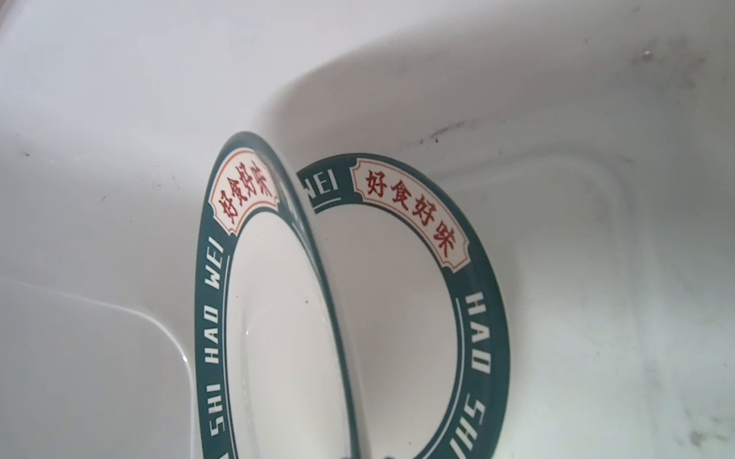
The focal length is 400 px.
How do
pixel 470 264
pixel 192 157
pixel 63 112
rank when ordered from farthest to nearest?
pixel 192 157 → pixel 63 112 → pixel 470 264

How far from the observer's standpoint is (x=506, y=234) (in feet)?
0.555

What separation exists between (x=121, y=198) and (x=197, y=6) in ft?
0.413

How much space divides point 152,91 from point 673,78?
0.683 ft

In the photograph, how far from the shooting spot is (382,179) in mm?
199

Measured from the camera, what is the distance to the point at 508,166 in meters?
0.171

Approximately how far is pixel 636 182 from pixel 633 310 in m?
0.043

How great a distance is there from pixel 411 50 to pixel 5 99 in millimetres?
181

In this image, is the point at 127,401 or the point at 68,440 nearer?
the point at 68,440

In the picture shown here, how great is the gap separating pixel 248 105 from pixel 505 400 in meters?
0.170

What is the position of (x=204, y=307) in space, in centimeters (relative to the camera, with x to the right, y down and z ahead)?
(-8.1, 3.7, 19.7)

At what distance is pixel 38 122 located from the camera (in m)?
0.192

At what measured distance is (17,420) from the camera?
0.176 metres

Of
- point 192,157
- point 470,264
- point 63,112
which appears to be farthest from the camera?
point 192,157

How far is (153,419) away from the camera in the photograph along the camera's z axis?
219 mm

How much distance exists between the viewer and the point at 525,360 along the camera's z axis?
0.159 meters

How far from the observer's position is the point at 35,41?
155mm

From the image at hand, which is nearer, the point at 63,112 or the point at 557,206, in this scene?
the point at 557,206

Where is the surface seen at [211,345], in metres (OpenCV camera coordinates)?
(-0.079, 0.056, 0.200)

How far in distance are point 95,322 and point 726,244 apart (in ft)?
0.887

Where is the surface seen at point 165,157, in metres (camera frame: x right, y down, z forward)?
(-0.116, -0.038, 0.231)

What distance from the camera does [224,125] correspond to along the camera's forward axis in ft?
0.704

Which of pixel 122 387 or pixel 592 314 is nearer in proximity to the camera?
pixel 592 314
